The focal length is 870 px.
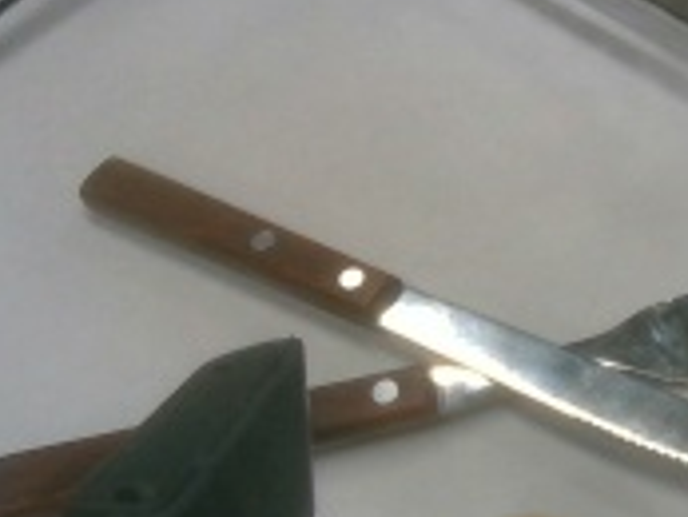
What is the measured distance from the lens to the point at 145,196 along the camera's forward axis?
0.243 metres

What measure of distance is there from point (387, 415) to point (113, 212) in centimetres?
10.4

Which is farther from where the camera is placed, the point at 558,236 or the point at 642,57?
the point at 642,57

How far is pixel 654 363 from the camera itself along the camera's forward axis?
0.183 metres

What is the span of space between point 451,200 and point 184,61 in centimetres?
10.8

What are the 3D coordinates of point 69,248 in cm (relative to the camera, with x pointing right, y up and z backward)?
(-7.1, 0.2, -25.1)

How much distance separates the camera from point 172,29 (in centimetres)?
30.5

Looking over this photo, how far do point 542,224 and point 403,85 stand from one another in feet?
0.227

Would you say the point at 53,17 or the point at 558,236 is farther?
the point at 53,17

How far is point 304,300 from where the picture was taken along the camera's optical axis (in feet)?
0.706

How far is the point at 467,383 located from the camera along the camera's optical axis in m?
0.188

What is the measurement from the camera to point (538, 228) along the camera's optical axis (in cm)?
21.8

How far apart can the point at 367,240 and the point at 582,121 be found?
69mm

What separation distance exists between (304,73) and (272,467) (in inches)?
8.01

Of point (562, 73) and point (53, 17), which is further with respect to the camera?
point (53, 17)

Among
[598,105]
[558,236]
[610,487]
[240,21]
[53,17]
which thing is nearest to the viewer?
[610,487]

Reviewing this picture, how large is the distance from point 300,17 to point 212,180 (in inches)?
2.82

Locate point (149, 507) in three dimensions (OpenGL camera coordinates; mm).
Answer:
(-15, -19, -69)

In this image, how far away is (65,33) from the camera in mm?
316

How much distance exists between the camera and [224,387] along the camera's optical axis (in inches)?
3.52

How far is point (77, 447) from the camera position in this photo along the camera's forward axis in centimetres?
19.7

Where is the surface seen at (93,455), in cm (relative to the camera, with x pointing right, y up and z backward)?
(-5.2, -4.2, -19.4)

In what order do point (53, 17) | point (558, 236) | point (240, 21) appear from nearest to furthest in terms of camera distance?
1. point (558, 236)
2. point (240, 21)
3. point (53, 17)
